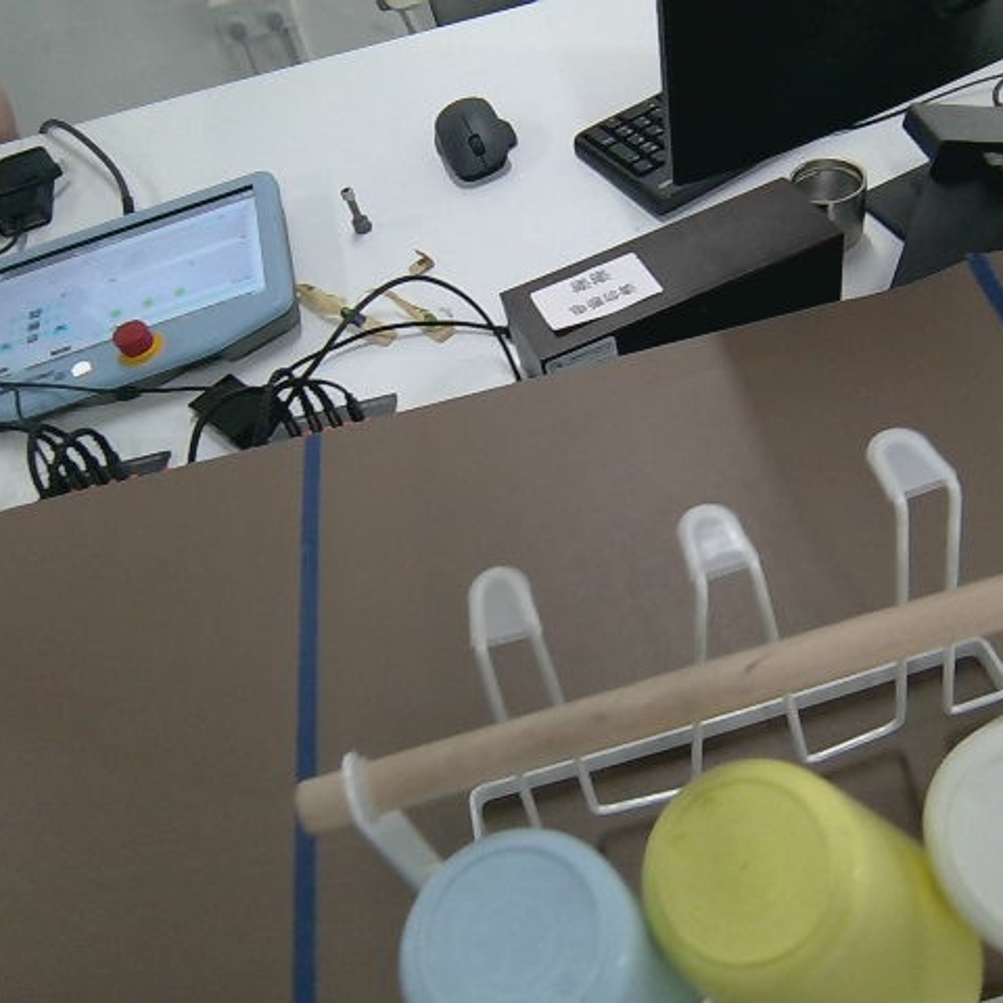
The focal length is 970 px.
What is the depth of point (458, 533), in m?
0.509
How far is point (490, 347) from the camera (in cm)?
74.5
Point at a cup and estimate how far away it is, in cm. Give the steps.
Pixel: (830, 182)
Edge pixels: (814, 159), (862, 220)
Apparent size = sqrt((862 - 814)^2 + (220 - 159)^2) = 78 px
True size: about 5.8 cm
Distance = focal length * true size / apparent size = 970 * 5.8 / 78 = 72.1 cm
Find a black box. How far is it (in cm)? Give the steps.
Pixel: (755, 255)
Edge pixels: (506, 317), (838, 232)
Apparent size = sqrt((838 - 506)^2 + (317 - 232)^2) = 343 px
True size: about 23.1 cm
Distance = focal length * true size / apparent size = 970 * 23.1 / 343 = 65.3 cm
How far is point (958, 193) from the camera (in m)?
0.690
